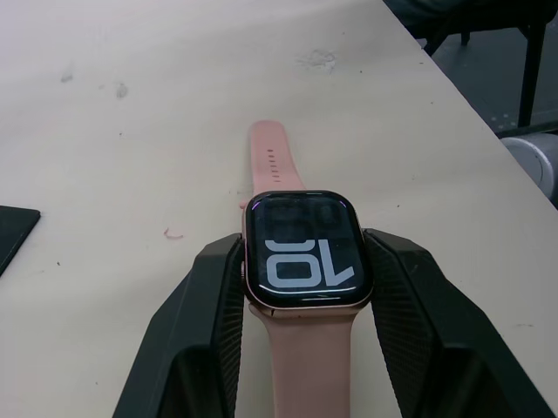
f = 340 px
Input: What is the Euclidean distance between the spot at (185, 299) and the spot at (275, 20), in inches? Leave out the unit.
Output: 12.1
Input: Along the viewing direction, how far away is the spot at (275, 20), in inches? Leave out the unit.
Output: 12.1
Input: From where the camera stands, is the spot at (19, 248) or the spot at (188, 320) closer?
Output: spot at (188, 320)
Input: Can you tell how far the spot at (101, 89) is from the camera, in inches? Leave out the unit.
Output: 11.0
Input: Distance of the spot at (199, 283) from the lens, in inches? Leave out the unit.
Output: 2.8
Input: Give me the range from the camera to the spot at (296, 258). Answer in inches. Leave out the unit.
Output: 3.5
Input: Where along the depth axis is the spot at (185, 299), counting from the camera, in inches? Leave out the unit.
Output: 2.6
